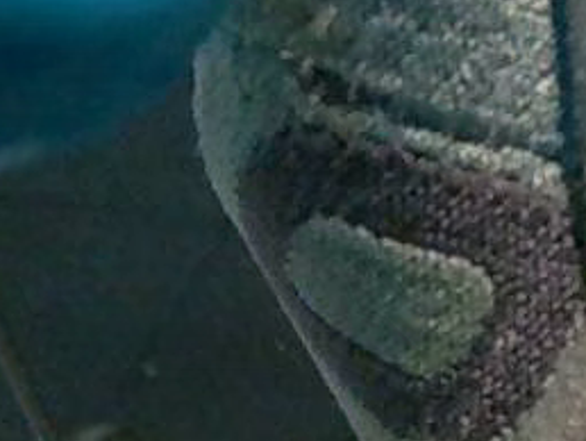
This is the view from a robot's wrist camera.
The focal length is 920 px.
Q: Estimate, in the real 3D scene, the distance from the surface at (x=321, y=53) to the surface at (x=87, y=35).
A: ~1.4 cm
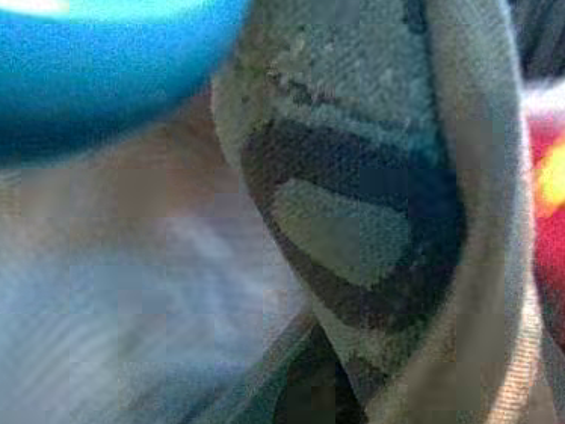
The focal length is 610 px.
Q: Estimate, in the real 3D scene, the distance from the surface at (x=120, y=6) to the surface at (x=6, y=2).
A: ~4.1 cm
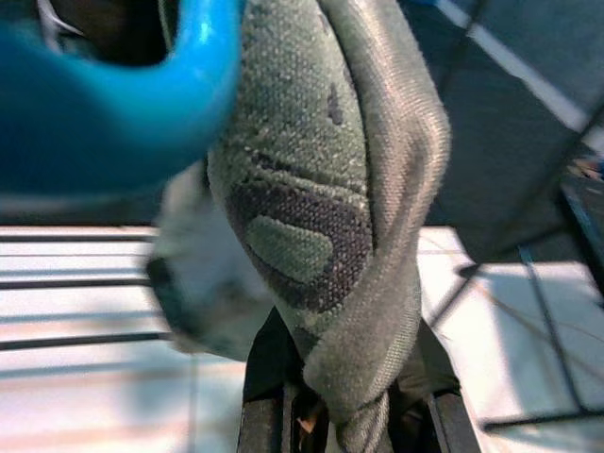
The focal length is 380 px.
Q: Estimate, in the real 3D scene, the distance from the surface at (x=182, y=106) to the surface at (x=127, y=437).
A: ~70.9 cm
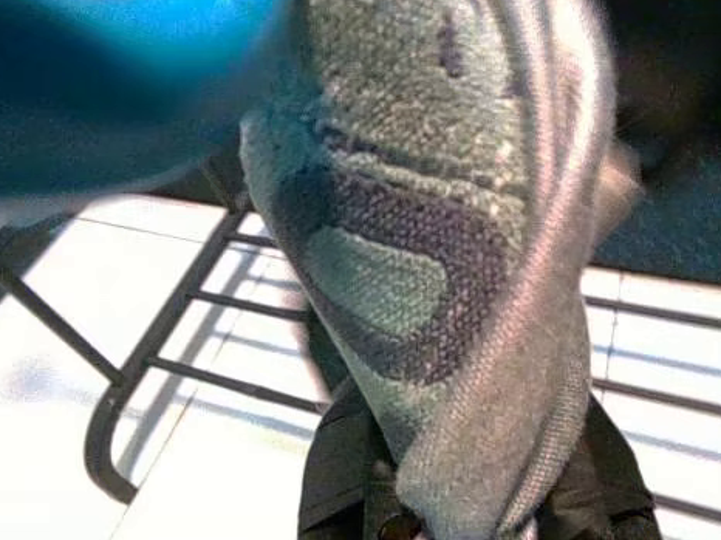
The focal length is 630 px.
Q: Estimate, in the real 3D scene, the distance from the surface at (x=441, y=308) to the surface at (x=580, y=514).
A: ~2.6 cm
